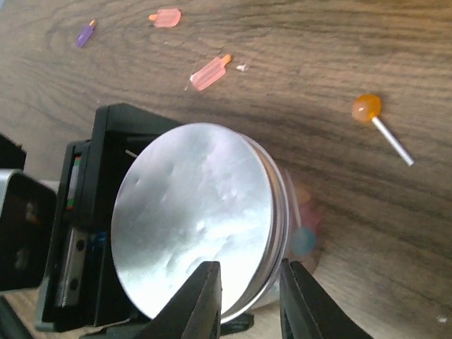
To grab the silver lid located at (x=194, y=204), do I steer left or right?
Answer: Confirmed: left.
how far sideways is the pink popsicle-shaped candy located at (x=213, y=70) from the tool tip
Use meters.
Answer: About 0.027 meters left.
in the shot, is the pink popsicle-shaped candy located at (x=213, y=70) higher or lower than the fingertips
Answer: In the shot, the pink popsicle-shaped candy located at (x=213, y=70) appears higher than the fingertips.
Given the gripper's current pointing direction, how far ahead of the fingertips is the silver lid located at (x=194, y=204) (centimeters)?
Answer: Looks like 3.4 centimeters.
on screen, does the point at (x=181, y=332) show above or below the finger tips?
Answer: The point at (x=181, y=332) appears below the finger tips in the picture.
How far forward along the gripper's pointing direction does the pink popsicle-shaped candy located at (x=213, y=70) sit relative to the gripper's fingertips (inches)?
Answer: Looks like 6.6 inches.
